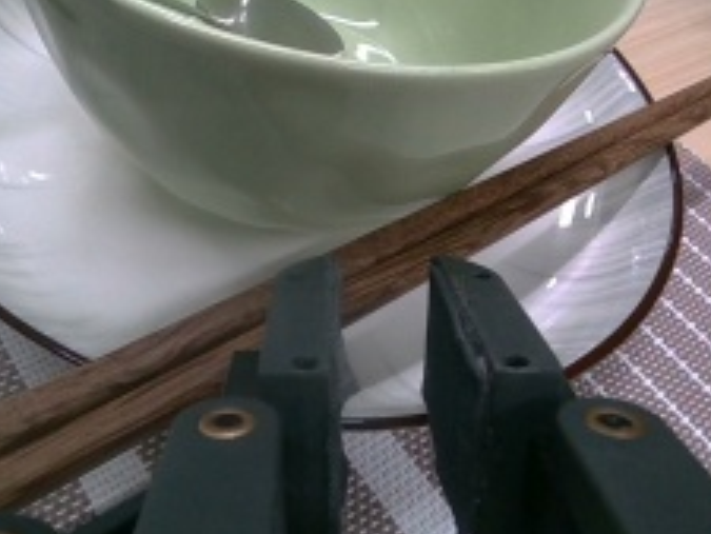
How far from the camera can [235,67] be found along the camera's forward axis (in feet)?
0.303

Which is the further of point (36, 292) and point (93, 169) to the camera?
point (93, 169)

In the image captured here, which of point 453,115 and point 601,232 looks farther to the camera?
point 601,232

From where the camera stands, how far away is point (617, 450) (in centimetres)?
6.5

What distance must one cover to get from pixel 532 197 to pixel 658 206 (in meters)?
0.040

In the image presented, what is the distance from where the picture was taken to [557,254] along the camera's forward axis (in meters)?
0.167

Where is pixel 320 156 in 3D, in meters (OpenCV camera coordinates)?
(-0.006, -0.017, 0.108)

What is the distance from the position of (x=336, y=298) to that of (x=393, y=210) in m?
0.031

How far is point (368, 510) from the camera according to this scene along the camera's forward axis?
0.436 ft

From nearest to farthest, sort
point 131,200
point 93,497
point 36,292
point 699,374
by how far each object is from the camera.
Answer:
point 93,497 < point 36,292 < point 131,200 < point 699,374

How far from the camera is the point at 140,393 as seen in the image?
87mm

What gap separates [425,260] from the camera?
120 millimetres

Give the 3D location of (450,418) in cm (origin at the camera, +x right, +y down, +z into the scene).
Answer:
(1.2, 1.9, 8.6)

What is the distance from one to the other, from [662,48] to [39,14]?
238 millimetres

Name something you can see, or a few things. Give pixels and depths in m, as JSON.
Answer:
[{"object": "green bowl", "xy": [358, 99], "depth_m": 0.096}, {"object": "white plate", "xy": [7, 210], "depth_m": 0.139}, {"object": "metal spoon", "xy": [260, 11], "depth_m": 0.175}]

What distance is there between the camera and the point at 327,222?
118 mm

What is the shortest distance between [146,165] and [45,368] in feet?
0.149

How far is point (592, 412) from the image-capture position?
0.071m
